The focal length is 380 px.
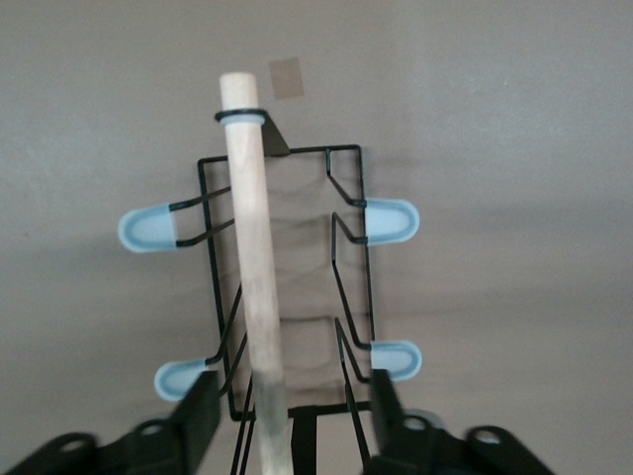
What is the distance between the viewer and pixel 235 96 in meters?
0.134

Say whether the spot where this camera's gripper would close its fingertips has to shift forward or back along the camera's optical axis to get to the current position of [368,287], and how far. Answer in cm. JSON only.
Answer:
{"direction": "forward", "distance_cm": 16.0}

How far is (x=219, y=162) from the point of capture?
0.310 meters

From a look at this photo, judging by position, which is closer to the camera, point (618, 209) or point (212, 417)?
point (212, 417)

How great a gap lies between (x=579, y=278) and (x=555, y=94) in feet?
0.509

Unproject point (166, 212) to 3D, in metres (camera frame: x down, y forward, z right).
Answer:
(-0.013, 0.164, -0.066)

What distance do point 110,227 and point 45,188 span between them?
6.0 centimetres

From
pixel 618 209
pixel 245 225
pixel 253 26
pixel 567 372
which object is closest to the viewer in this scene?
pixel 245 225

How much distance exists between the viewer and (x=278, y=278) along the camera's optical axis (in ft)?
1.062

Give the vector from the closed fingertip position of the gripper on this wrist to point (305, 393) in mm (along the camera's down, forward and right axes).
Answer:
(72, 175, -3)

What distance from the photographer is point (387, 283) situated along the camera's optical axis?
0.326 m

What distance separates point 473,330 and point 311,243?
0.160m

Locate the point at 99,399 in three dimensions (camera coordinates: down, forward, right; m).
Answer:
(0.140, 0.337, -0.196)

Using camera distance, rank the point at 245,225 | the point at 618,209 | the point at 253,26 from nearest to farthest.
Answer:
the point at 245,225, the point at 253,26, the point at 618,209

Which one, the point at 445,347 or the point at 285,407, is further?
the point at 445,347

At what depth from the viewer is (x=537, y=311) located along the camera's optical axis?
0.330 metres

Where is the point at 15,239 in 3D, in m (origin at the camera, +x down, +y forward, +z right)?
(-0.002, 0.316, -0.253)

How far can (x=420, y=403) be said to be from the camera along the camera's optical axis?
342 millimetres

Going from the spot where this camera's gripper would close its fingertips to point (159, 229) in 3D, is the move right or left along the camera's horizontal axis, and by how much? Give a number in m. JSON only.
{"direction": "left", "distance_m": 0.059}

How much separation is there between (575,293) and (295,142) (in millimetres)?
272

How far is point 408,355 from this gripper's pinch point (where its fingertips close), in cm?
5.7

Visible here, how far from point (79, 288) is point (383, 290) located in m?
0.258

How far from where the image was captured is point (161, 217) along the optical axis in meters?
0.165

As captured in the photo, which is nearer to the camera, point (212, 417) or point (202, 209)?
point (212, 417)

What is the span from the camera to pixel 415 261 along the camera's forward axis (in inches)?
12.72

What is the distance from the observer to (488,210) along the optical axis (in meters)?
0.318

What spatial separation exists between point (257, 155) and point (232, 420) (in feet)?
0.924
